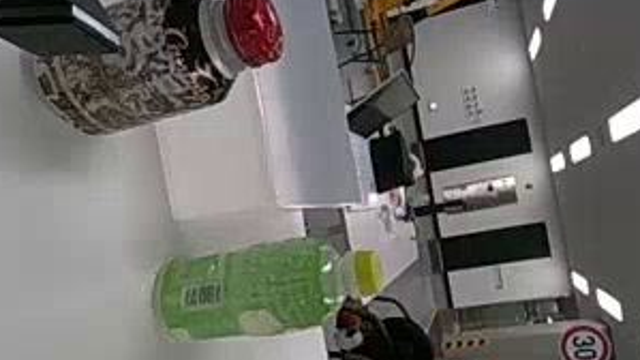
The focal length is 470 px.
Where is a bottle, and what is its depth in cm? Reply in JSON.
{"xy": [195, 37], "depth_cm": 22.5}
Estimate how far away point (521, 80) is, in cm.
874.8
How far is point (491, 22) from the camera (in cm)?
882.2
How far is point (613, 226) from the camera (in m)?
5.88
